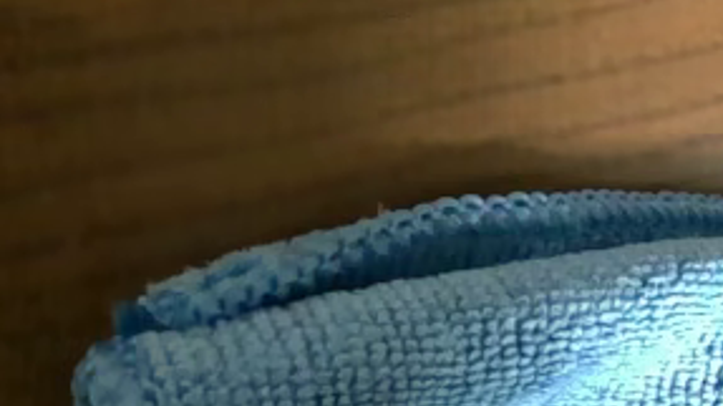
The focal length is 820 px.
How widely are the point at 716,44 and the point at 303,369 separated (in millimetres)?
67

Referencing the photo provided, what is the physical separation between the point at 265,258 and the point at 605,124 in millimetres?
45

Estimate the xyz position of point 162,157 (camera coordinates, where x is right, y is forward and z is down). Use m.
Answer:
(-0.018, 0.077, -0.004)

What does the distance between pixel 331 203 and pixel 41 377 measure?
3.2 centimetres

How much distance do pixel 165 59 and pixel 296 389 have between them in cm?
3.3

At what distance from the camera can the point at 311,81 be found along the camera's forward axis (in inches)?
3.20

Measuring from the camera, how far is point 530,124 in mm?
94

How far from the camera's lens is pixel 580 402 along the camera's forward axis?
9.6 cm

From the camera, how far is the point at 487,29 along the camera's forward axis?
0.088 meters

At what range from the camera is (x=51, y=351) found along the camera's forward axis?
76mm

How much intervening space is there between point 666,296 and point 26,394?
7.0cm

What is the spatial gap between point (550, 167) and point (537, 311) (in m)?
0.018

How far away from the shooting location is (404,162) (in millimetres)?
88

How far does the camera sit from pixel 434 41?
8.6 cm

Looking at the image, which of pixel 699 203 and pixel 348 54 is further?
pixel 699 203

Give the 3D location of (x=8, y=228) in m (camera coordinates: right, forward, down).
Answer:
(-0.031, 0.072, 0.002)

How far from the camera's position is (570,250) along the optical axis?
9.6 centimetres

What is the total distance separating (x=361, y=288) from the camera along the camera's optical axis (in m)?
0.085

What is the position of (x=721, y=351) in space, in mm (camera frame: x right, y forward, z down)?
(46, 101, 19)

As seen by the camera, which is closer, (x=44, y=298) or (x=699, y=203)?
(x=44, y=298)
